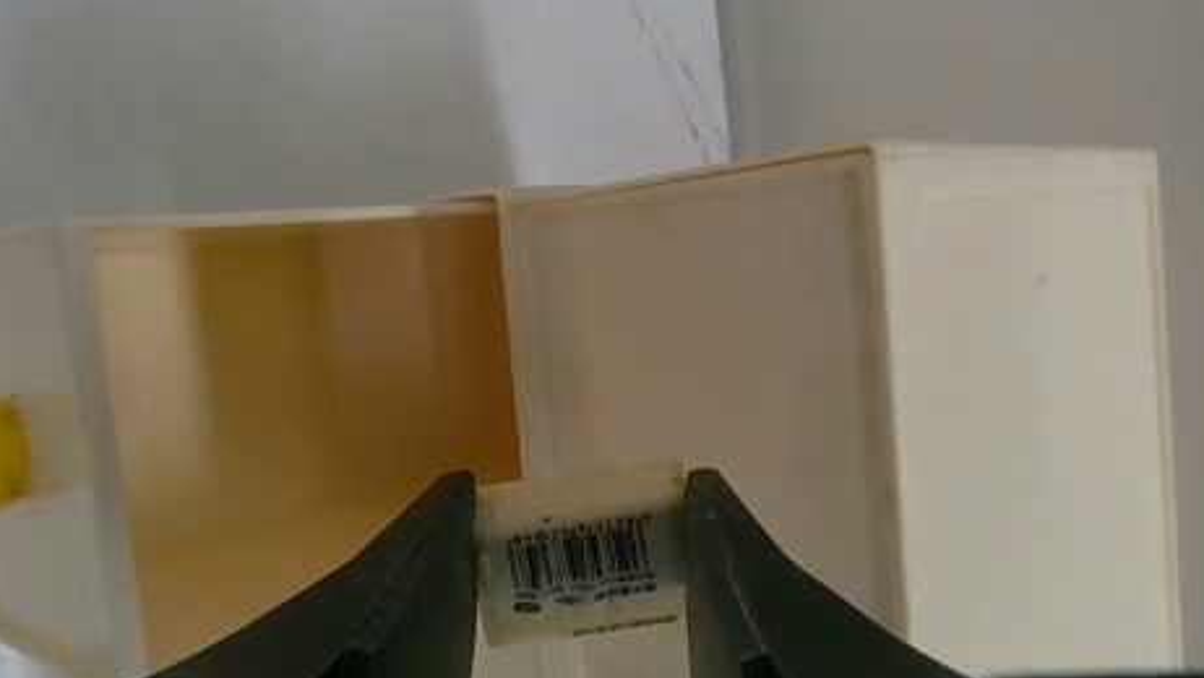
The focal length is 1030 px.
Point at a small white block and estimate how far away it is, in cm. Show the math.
Position in the image: (579, 548)
Edges: (572, 475), (593, 635)
Apparent span = √((593 - 572)² + (635 - 475)²) = 161 px
Actual span ≈ 2.2 cm
Distance from the camera = focal length · actual span / apparent span = 1030 · 2.2 / 161 = 14.1 cm
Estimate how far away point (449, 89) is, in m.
0.399
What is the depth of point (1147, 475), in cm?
26.9
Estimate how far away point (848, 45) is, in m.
0.526
